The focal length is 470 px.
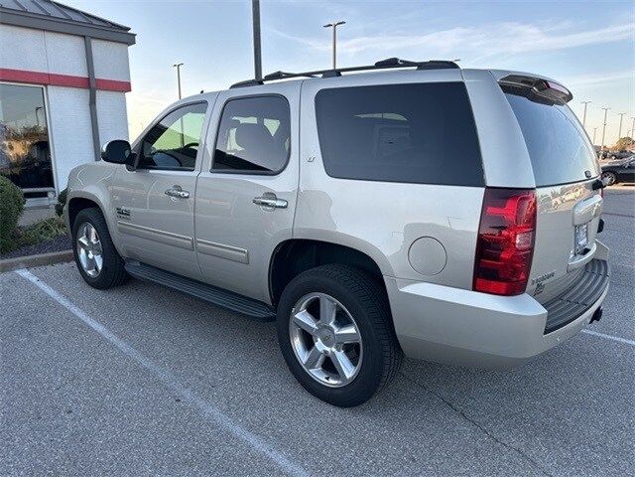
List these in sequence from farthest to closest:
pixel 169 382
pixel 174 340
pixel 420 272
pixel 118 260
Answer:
pixel 118 260 > pixel 174 340 > pixel 169 382 > pixel 420 272

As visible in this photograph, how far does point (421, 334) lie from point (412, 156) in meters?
0.95

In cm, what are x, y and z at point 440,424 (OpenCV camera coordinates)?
(71, 108, 271)

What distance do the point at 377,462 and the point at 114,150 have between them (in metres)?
3.32

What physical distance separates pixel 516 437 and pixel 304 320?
4.50 feet

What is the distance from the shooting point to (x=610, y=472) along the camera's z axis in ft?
7.64

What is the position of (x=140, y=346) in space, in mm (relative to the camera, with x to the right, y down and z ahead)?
(-1371, 833, 3625)

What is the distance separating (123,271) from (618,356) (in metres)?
4.46

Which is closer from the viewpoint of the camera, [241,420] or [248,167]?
[241,420]

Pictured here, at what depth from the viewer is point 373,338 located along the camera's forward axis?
102 inches

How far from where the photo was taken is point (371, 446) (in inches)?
98.5

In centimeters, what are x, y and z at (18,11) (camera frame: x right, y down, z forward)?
(-560, -424, 877)

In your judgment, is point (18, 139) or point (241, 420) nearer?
point (241, 420)

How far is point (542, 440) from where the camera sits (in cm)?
257

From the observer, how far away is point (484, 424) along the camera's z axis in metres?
2.72

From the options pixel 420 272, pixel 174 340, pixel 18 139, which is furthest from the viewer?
pixel 18 139

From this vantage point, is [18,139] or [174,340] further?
[18,139]

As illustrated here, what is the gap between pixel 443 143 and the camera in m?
2.42

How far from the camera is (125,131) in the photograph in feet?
35.6

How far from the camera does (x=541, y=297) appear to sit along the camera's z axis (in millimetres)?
2492

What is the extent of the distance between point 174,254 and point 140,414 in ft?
4.73

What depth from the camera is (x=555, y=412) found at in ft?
9.30

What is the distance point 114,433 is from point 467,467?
188cm
